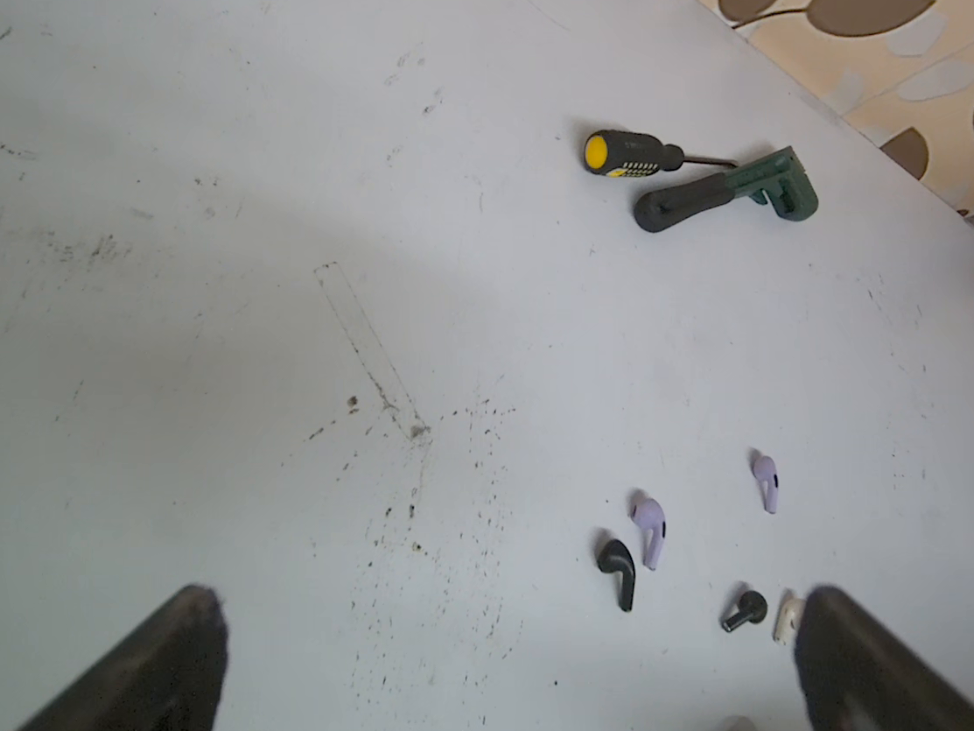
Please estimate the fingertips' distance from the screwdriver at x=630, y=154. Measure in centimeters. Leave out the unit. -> 32.1
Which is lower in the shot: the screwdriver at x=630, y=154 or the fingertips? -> the fingertips
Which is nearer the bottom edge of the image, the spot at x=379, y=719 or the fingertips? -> the spot at x=379, y=719
